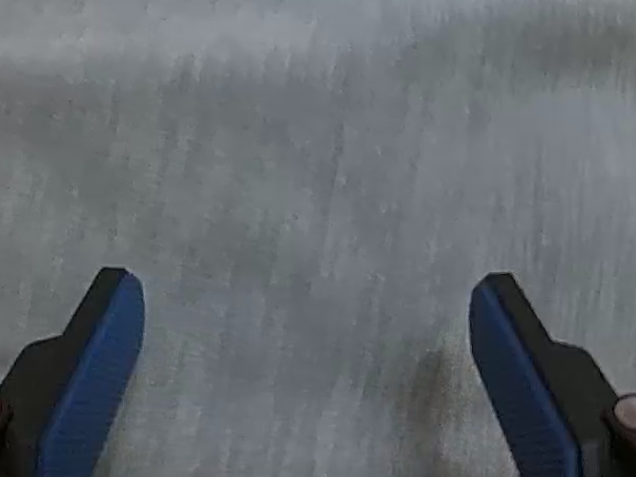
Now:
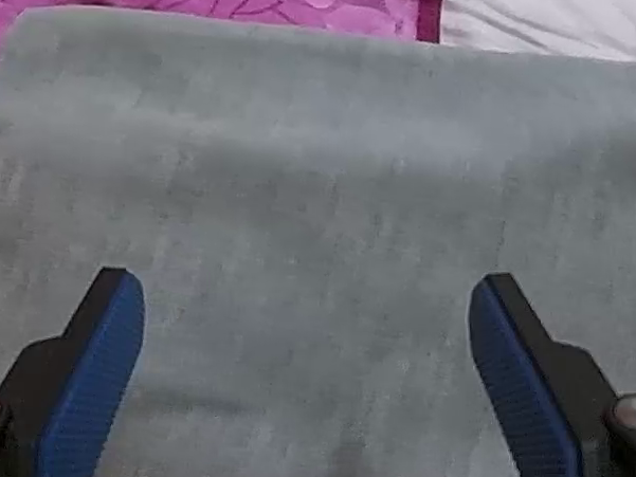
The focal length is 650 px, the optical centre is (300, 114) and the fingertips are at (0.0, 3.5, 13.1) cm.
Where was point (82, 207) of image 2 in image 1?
out of view
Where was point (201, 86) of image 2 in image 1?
out of view
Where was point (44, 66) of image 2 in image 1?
out of view
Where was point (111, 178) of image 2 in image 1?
out of view
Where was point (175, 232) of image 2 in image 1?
out of view
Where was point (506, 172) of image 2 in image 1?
[340, 64]
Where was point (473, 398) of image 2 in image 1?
[322, 352]
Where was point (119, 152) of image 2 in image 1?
out of view
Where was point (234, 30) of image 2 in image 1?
out of view
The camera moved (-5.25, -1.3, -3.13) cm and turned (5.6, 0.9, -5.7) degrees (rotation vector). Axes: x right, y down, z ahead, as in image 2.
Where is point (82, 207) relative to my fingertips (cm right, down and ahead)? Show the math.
Same point in image 1: out of view, so can't triangulate
Estimated depth: about 16.5 cm
Right of the camera: about -5.8 cm
Down from the camera: about 2.5 cm
From the fingertips = (right, down, depth) - fingertips = (-5.8, 2.5, 16.5) - (0.0, 3.5, 13.1) = (-5.8, -1.0, 3.4) cm
Between the fingers? no
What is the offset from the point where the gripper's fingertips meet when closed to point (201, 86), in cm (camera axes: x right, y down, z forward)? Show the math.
Same point in image 1: out of view, so can't triangulate
Estimated depth: about 18.8 cm
Right of the camera = (x - centre x) * depth / focal length = (201 - 300) * 18.8 / 650 = -2.9 cm
Down from the camera = (y - centre y) * depth / focal length = (86 - 114) * 18.8 / 650 = -0.8 cm
From the fingertips = (right, down, depth) - fingertips = (-2.9, -0.8, 18.8) - (0.0, 3.5, 13.1) = (-2.9, -4.3, 5.7) cm
Between the fingers? no
